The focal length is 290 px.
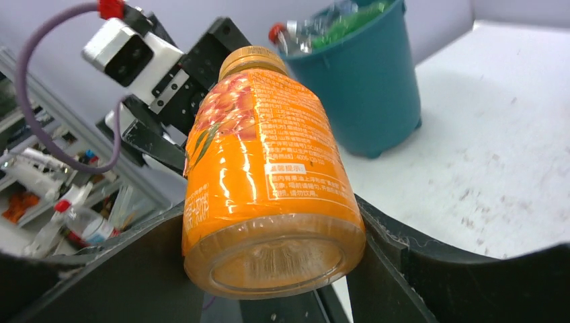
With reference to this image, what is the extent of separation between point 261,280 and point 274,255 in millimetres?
16

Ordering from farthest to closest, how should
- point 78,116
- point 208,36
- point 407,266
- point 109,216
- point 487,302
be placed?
point 109,216 > point 78,116 > point 208,36 > point 407,266 > point 487,302

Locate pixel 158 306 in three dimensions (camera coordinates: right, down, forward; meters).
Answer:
(-0.034, 0.040, 0.080)

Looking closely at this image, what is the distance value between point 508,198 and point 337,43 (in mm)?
345

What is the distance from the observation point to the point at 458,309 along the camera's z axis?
0.055m

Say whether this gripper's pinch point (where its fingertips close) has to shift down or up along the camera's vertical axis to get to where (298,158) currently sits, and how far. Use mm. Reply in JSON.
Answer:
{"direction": "up", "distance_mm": 19}

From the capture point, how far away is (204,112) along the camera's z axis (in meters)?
0.121

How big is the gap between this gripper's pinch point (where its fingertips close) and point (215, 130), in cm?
5.7

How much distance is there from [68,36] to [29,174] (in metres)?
0.914

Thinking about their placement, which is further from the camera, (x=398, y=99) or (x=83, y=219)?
(x=83, y=219)

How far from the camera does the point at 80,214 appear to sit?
2.363 feet

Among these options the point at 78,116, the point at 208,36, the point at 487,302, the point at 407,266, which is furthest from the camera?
the point at 78,116

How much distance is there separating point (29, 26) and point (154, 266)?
0.745 metres

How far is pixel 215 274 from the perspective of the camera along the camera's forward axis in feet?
0.304

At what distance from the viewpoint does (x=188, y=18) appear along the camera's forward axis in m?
0.644

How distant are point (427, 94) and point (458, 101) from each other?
0.262 feet

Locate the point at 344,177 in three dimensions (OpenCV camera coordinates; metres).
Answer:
(0.022, 0.006, 0.105)

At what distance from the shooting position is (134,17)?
227 millimetres

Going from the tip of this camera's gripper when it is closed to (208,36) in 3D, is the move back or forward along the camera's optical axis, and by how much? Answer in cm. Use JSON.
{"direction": "forward", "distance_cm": 11.0}

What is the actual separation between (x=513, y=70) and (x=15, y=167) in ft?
5.537

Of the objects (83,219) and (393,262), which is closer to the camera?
(393,262)

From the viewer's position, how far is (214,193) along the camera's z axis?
0.088m

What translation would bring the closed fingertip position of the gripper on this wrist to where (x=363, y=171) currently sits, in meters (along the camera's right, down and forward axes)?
(0.172, 0.005, 0.465)

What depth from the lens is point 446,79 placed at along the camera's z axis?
70.2 centimetres

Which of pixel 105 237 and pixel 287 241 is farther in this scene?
pixel 105 237

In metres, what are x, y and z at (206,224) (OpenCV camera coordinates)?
(-0.022, 0.018, 0.083)

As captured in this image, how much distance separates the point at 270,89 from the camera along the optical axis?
11.7cm
